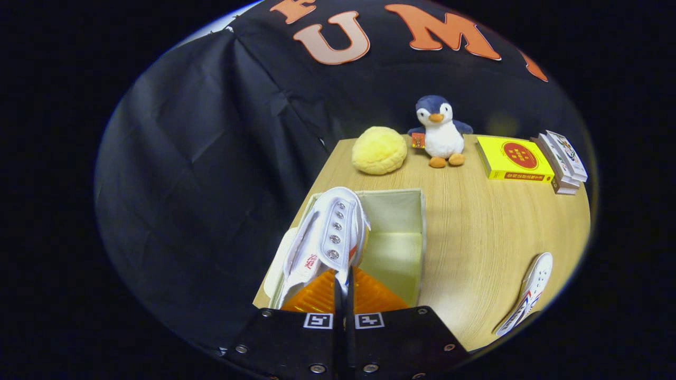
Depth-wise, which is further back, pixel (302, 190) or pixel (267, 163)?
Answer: Pixel (302, 190).
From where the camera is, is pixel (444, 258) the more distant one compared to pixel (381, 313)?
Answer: Yes.
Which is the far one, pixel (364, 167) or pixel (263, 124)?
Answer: Pixel (263, 124).
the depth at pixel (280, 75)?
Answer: 632 mm.
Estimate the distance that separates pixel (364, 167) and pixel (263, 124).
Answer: 628 mm.
